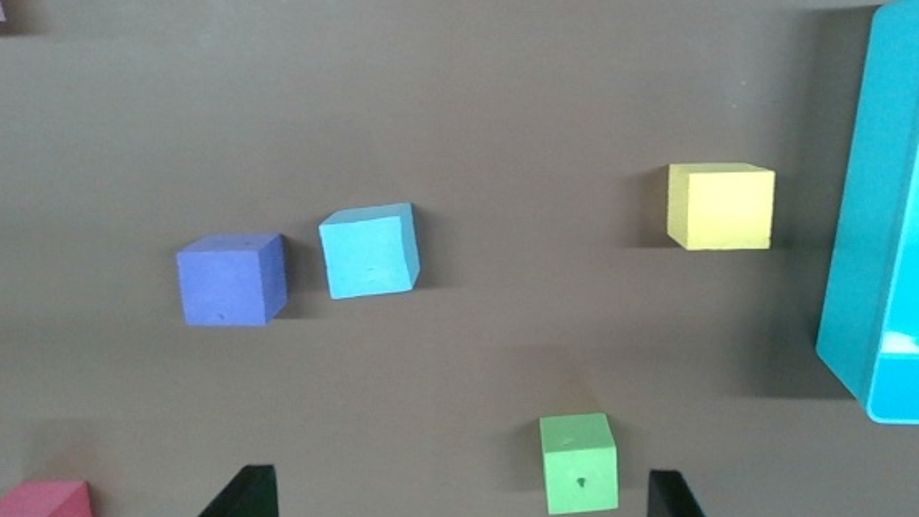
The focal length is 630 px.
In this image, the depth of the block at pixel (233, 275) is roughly 47.8 centimetres.
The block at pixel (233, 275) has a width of 7.9 centimetres.
